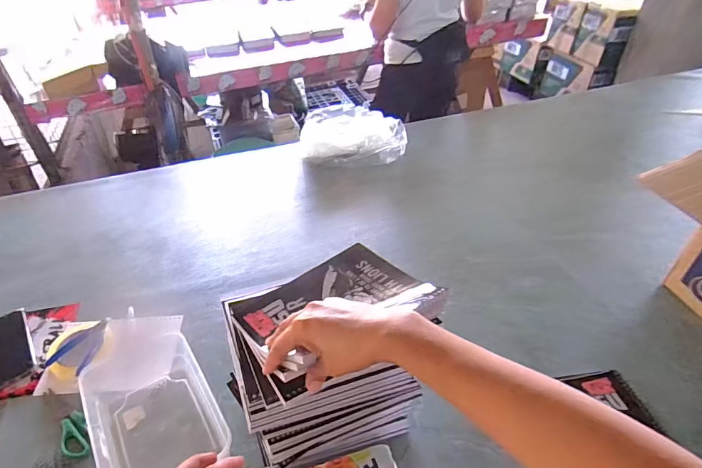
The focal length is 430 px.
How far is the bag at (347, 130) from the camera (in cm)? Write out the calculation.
Edges: (299, 136), (407, 136)
Real span: about 29.3 cm
Span in the image = 407 - 299 = 108 px
Distance from the camera = focal length * real span / span in the image = 430 * 29.3 / 108 = 116.7 cm
